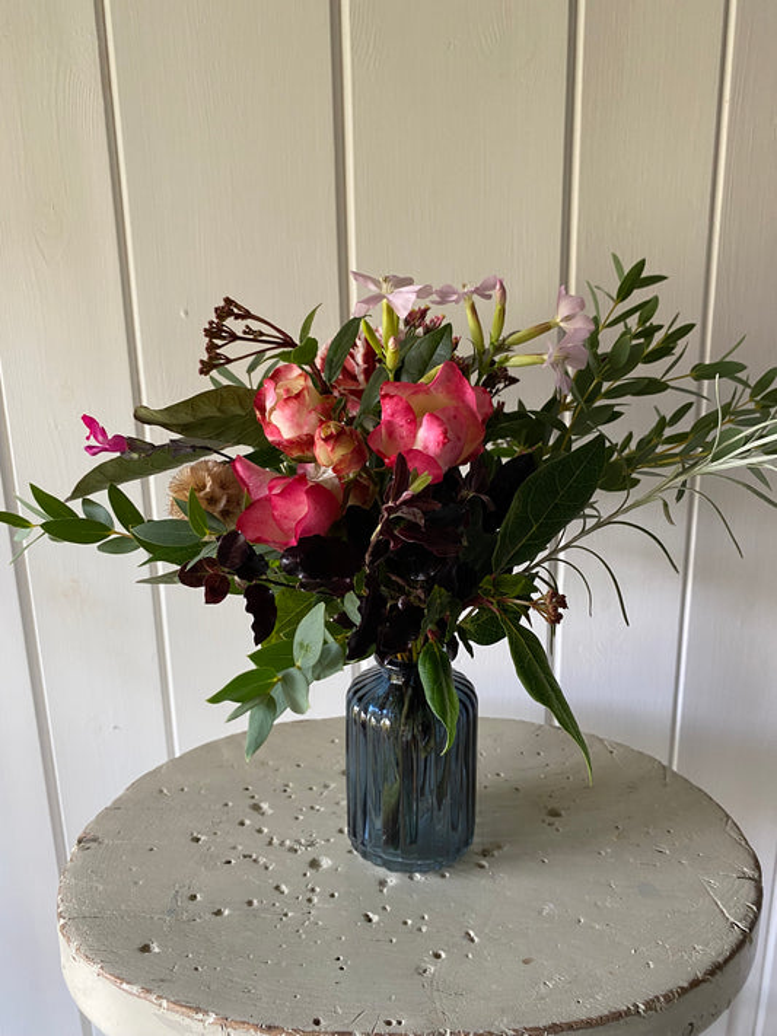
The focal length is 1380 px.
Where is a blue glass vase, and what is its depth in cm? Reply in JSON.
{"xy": [408, 771], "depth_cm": 79.5}
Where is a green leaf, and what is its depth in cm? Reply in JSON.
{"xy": [540, 676], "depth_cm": 70.0}
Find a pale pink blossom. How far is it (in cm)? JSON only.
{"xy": [389, 293], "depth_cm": 72.3}
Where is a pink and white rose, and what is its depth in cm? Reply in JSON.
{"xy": [432, 421], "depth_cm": 66.3}
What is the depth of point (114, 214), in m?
0.97
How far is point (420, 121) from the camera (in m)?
0.94
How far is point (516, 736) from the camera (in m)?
0.97
